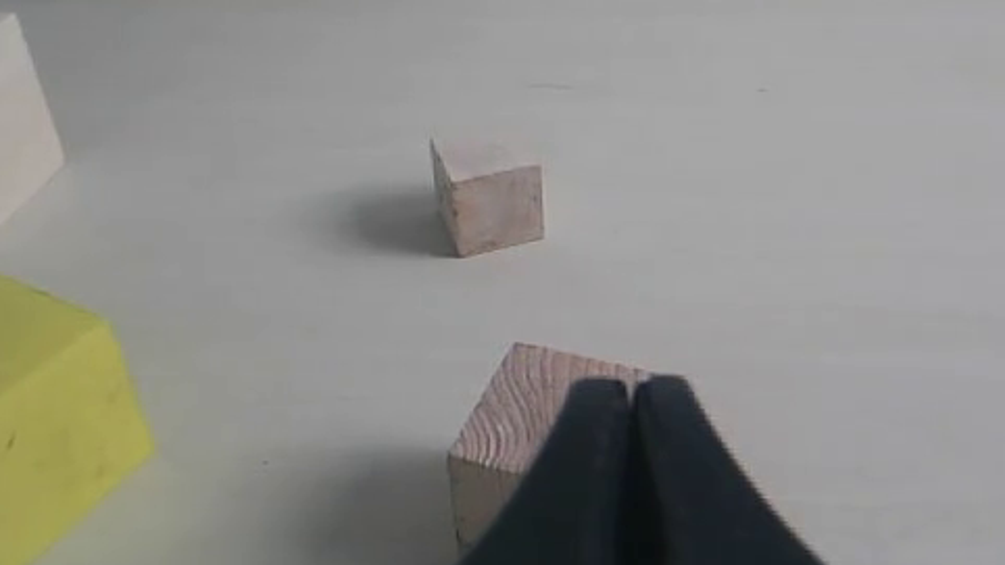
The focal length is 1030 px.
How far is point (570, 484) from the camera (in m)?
0.091
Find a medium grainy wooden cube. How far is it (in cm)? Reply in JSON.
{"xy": [511, 447], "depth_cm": 28.4}
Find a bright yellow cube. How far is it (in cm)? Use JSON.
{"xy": [36, 424], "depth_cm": 30.0}
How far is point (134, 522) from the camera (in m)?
0.325
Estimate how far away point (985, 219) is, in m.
0.459
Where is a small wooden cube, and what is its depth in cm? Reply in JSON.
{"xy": [491, 199], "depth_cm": 42.5}
